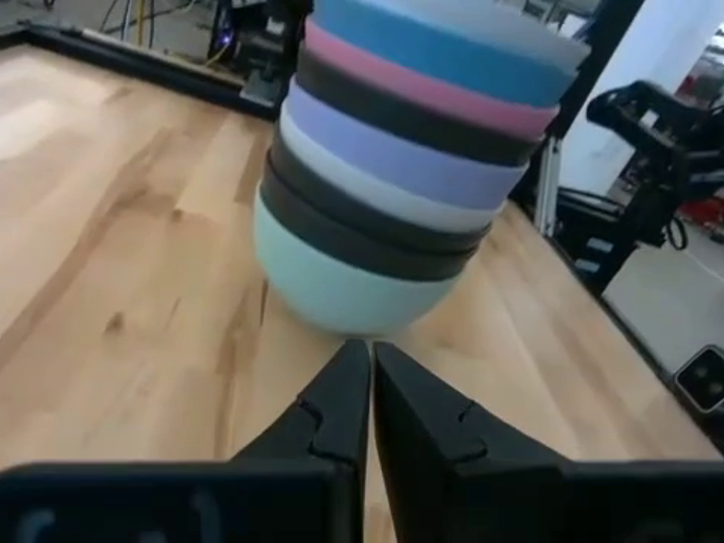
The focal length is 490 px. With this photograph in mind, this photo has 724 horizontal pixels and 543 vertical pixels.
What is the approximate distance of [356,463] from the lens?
59 millimetres

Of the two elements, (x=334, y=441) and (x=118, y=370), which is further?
(x=118, y=370)

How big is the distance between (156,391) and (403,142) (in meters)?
0.16

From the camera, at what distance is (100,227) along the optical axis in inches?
10.76

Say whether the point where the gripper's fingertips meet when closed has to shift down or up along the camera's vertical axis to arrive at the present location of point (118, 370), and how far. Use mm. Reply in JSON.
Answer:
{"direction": "down", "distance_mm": 24}

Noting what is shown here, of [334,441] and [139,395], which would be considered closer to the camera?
[334,441]

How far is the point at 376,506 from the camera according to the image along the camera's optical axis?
20.7 cm

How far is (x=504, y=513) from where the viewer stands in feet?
0.15

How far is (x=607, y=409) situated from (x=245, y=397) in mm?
238

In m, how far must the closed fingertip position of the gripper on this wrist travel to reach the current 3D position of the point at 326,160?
0.17

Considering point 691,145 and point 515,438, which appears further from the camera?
point 691,145

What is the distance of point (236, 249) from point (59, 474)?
11.02 inches

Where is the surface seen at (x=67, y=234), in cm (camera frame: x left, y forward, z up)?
(16.4, 25.8, 2.1)

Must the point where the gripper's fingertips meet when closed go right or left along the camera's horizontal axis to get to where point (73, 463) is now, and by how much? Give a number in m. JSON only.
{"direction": "left", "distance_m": 0.023}

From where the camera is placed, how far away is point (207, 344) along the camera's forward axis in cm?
23.9

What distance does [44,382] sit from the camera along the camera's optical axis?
0.19m

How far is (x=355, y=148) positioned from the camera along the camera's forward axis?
0.811 ft

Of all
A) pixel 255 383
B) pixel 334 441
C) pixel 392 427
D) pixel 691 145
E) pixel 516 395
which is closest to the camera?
pixel 334 441

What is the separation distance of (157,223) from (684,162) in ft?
2.64

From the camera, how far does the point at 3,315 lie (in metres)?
0.21

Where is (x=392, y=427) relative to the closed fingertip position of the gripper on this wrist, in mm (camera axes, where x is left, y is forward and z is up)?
(-3, -27, -6)

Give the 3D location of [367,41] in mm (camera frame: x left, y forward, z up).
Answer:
(-2, 226, 106)

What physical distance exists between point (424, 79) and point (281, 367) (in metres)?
0.15

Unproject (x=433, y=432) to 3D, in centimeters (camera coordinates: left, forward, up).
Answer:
(-0.9, 6.6, -2.1)

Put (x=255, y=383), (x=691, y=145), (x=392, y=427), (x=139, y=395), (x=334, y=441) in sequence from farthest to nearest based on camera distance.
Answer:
(x=691, y=145) > (x=255, y=383) > (x=139, y=395) > (x=392, y=427) > (x=334, y=441)

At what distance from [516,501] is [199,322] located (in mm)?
227

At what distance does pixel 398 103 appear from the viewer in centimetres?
23.2
